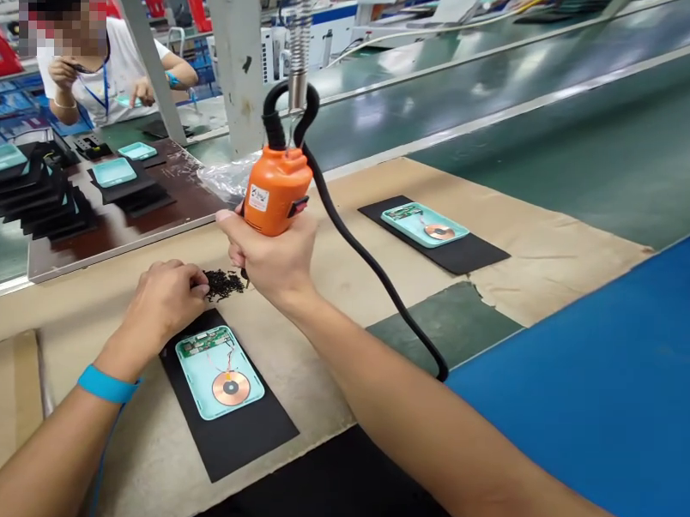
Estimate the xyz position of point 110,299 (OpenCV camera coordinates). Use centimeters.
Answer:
(-33.6, 8.9, 31.7)

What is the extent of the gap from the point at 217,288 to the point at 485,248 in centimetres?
39.6

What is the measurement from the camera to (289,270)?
0.766ft

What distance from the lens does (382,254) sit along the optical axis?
45.8 centimetres

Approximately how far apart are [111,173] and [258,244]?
453 millimetres

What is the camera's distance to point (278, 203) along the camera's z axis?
185mm

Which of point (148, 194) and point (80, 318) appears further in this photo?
point (148, 194)

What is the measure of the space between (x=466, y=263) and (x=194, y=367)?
408 mm

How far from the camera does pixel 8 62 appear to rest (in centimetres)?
139.0

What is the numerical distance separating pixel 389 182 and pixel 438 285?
29.1 centimetres

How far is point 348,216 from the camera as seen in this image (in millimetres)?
514

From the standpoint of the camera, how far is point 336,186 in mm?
575

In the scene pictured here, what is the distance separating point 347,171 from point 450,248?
11.48 inches

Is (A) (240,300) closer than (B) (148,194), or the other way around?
(A) (240,300)

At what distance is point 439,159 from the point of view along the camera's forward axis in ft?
2.248

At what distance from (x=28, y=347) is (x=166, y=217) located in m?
0.341

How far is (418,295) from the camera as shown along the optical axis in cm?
42.8

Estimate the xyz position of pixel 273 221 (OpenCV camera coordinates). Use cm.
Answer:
(-5.2, -3.7, 20.4)

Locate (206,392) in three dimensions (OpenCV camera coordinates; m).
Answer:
(-0.141, 0.193, 0.272)

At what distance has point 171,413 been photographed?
0.838 feet
